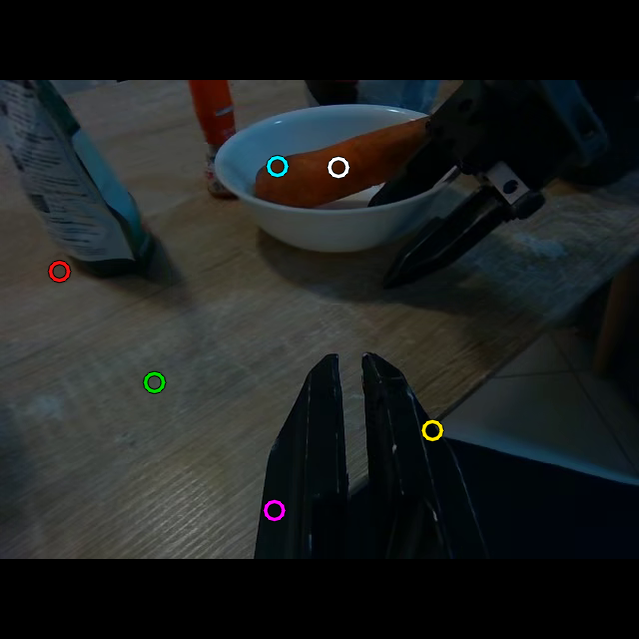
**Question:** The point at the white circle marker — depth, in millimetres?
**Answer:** 244 millimeters

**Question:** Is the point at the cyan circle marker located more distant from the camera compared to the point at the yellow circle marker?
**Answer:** yep

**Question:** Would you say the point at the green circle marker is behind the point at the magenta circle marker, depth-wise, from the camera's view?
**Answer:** yep

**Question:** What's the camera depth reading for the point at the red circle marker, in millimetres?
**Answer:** 264 millimeters

